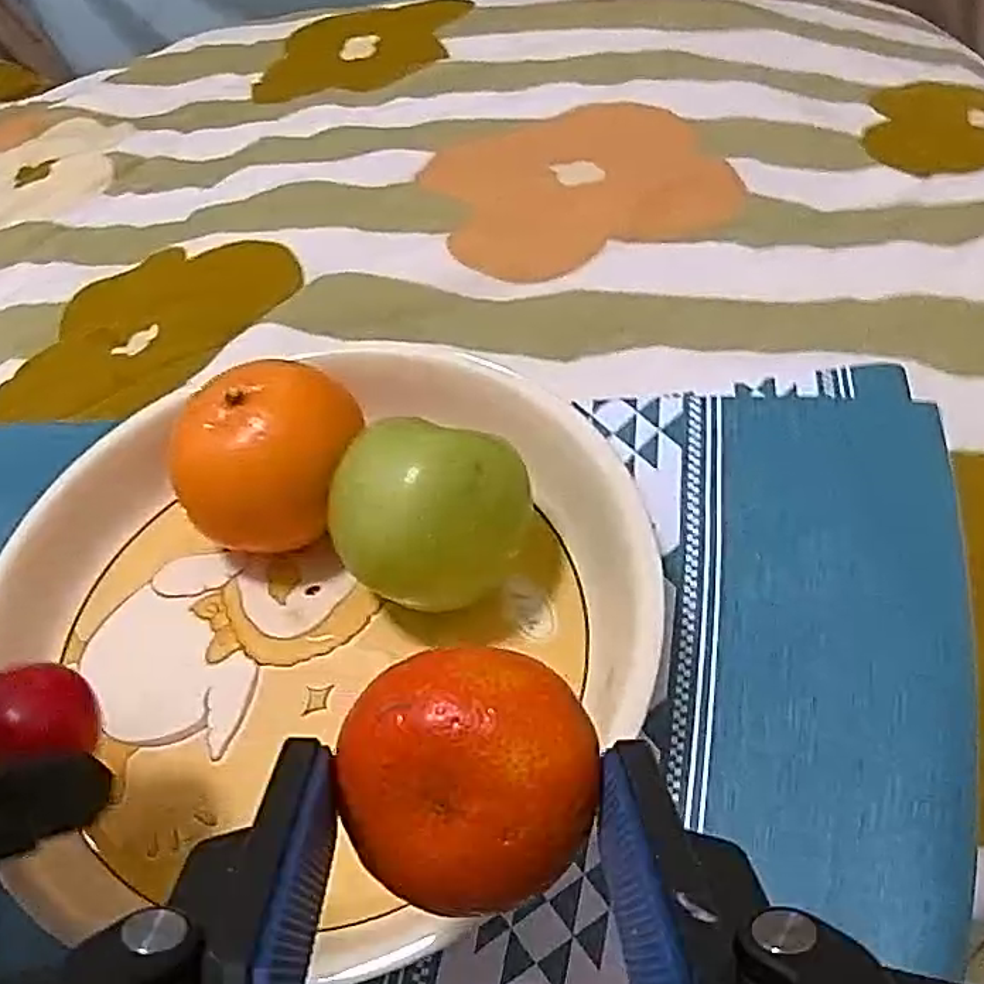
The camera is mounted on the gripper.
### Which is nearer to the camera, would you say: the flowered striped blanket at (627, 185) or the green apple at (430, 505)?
The green apple is the nearer one.

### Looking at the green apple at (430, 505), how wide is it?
I'd say 0.052 metres.

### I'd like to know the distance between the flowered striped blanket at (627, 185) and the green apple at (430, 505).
Roughly 0.583 metres.

